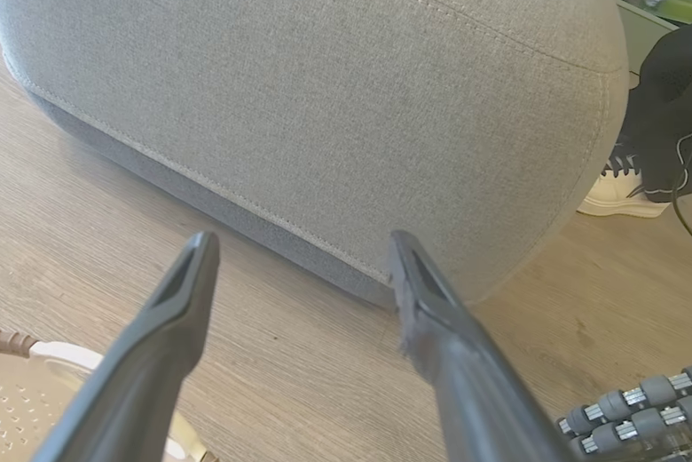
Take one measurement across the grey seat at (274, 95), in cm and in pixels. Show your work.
True size ~ 53.1 cm
Edge pixels: (31, 95), (625, 95)
Size in pixels = 625 - 31 = 594 px
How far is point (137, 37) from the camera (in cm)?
35.0
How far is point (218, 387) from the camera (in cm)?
40.0
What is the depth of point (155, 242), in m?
0.486
